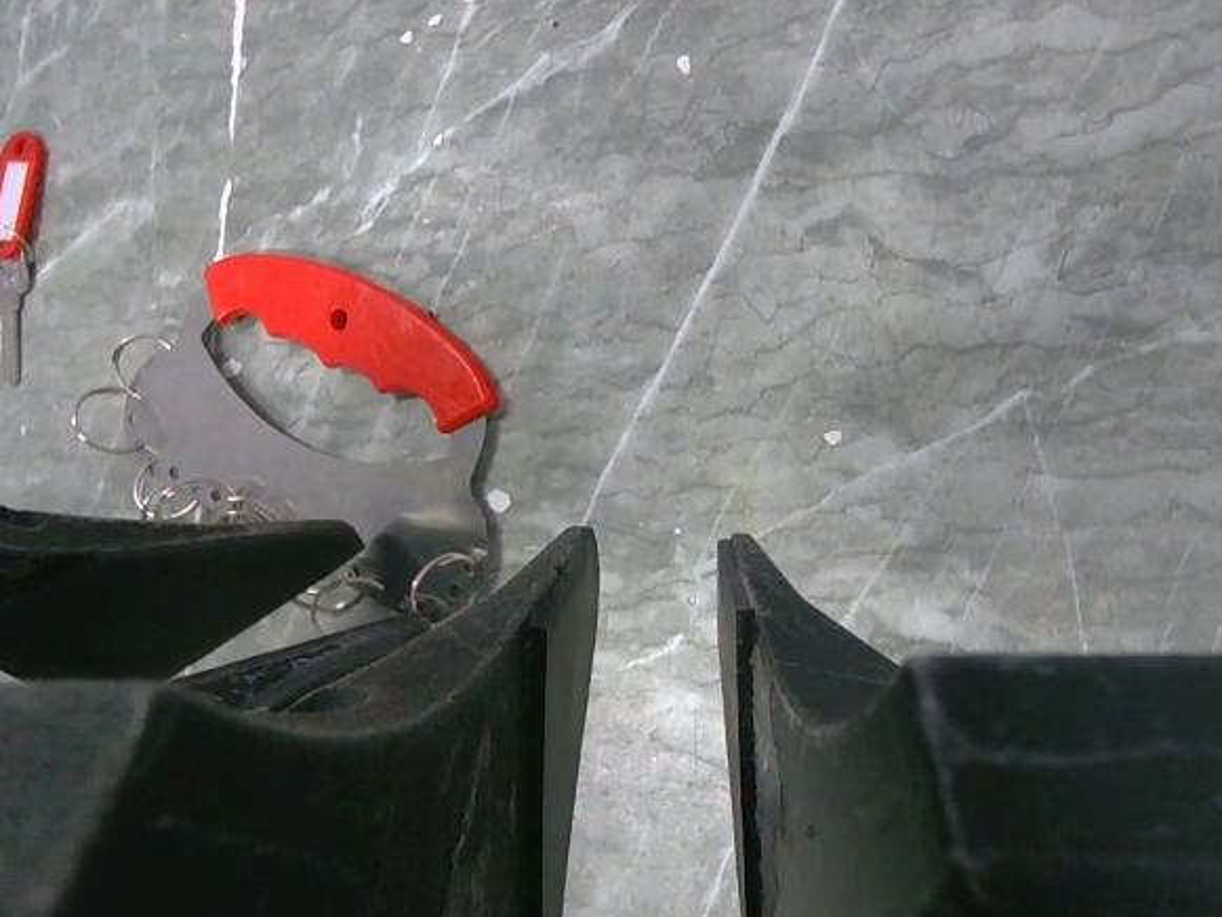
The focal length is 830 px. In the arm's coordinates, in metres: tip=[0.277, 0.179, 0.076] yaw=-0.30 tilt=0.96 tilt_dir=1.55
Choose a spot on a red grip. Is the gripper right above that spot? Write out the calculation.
Red grip: pixel (362, 327)
Where the gripper would land: (770, 518)
Error right in the picture ≈ -0.124 m
Error up in the picture ≈ 0.055 m
Picture right, in the arm's axes = (cos(yaw), sin(yaw)) = (cos(-0.30), sin(-0.30)) = (0.955, -0.296)
Picture up, in the arm's axes = (-sin(yaw), cos(yaw)) = (0.296, 0.955)
Move = error right * picture right + error up * picture up = -0.124 * (0.955, -0.296) + 0.055 * (0.296, 0.955) = (-0.102, 0.089) m
Target = tip + move = (0.277, 0.179) + (-0.102, 0.089) = (0.175, 0.268) m
Length of the move = sqrt((-0.102)^2 + 0.089^2) = 0.135 m
Lined up (within 0.02 m)? 0.135 >= 0.02, so no
